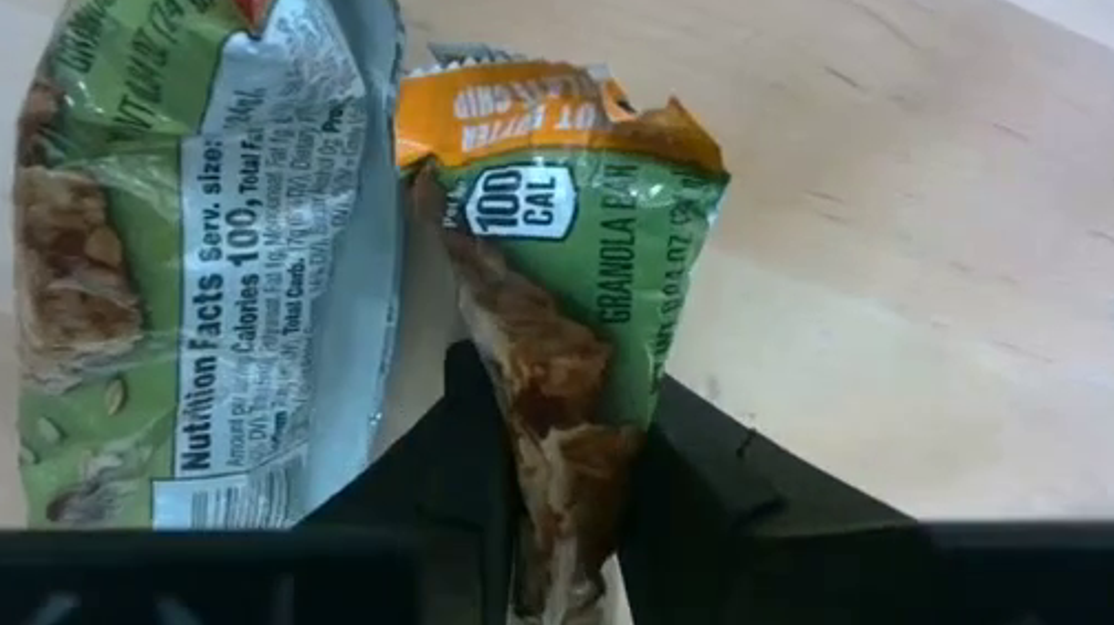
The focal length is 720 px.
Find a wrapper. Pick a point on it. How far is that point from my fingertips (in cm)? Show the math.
Where the fingertips would meet: pixel (571, 380), depth ~ 10.9 cm
Wrapper: pixel (208, 241), depth ~ 7.9 cm
Ahead = object depth - fingertip depth = 7.9 - 10.9 = -3.0 cm
Right of the fingertips ~ -4.3 cm
Down from the fingertips ~ -2.0 cm
Distance = sqrt(ahead**2 + right**2 + down**2) = sqrt((-3.0)**2 + (-4.3)**2 + (-2.0)**2) = 5.6 cm
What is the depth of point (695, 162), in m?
0.071
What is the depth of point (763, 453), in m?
0.072
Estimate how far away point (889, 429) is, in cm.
11.7
